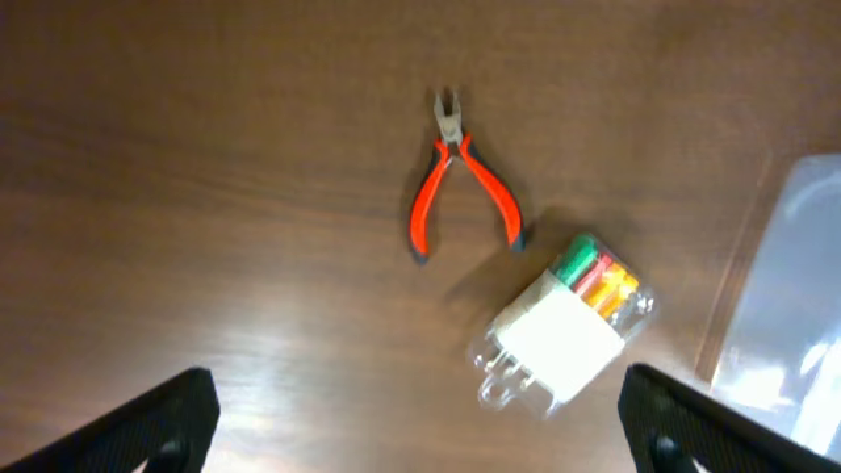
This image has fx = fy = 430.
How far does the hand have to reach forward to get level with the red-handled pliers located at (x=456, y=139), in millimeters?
196

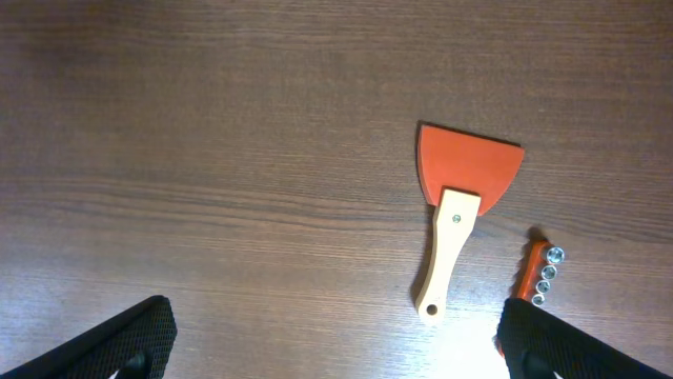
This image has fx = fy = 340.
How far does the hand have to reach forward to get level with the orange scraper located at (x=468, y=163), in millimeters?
225

